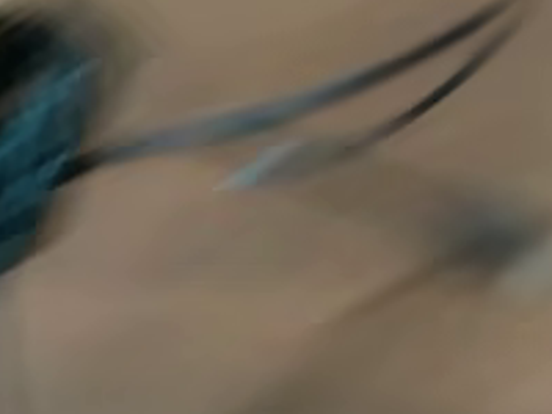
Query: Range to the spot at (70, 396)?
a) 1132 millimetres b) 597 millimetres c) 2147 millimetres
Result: b)
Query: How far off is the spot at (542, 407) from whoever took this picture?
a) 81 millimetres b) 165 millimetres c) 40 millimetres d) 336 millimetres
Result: d)
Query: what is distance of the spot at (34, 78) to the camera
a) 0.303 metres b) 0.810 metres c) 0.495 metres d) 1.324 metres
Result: a)
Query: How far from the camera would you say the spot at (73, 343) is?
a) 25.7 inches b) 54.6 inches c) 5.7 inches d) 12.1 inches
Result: a)
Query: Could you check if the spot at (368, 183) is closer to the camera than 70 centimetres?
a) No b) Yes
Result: b)
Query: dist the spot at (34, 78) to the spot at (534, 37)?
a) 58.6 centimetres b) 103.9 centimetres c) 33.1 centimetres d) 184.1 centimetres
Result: c)
